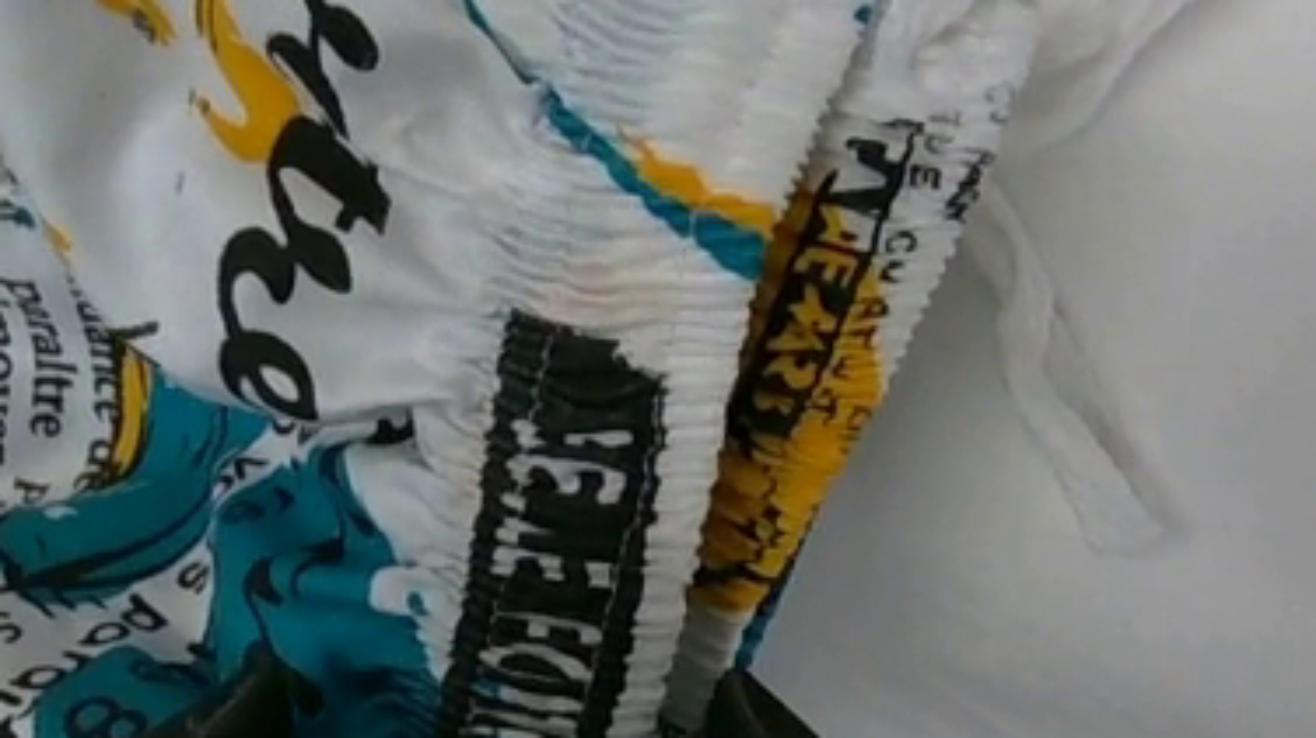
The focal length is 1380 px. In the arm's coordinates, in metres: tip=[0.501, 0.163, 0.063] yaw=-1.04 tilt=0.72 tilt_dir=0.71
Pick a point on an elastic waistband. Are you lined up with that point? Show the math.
Elastic waistband: at (572, 617)
Going straight down, the gripper lands at: (495, 697)
Gap right in the picture ≈ 0.009 m
Gap up in the picture ≈ 0.011 m
Picture right, in the arm's axes = (cos(yaw), sin(yaw)) = (cos(-1.04), sin(-1.04)) = (0.506, -0.862)
Picture up, in the arm's axes = (-sin(yaw), cos(yaw)) = (0.862, 0.506)
Move = gap right × picture right + gap up × picture up = 0.009 × (0.506, -0.862) + 0.011 × (0.862, 0.506) = (0.014, -0.002) m
New position = tip + move = (0.501, 0.163) + (0.014, -0.002) = (0.515, 0.161) m
Length of the move = √(0.014² + (-0.002)²) = 0.014 m
Lined up (within 0.02 m)? 0.014 < 0.02, so yes
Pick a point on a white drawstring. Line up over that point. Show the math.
White drawstring: at (1079, 428)
Going straight down, the gripper lands at: (495, 697)
Gap right in the picture ≈ 0.068 m
Gap up in the picture ≈ 0.026 m
Picture right, in the arm's axes = (cos(yaw), sin(yaw)) = (cos(-1.04), sin(-1.04)) = (0.506, -0.862)
Picture up, in the arm's axes = (-sin(yaw), cos(yaw)) = (0.862, 0.506)
Move = gap right × picture right + gap up × picture up = 0.068 × (0.506, -0.862) + 0.026 × (0.862, 0.506) = (0.057, -0.045) m
New position = tip + move = (0.501, 0.163) + (0.057, -0.045) = (0.558, 0.118) m
Length of the move = √(0.057² + (-0.045)²) = 0.073 m
Lined up to begin with (within 0.02 m)? 0.073 ≥ 0.02, so no
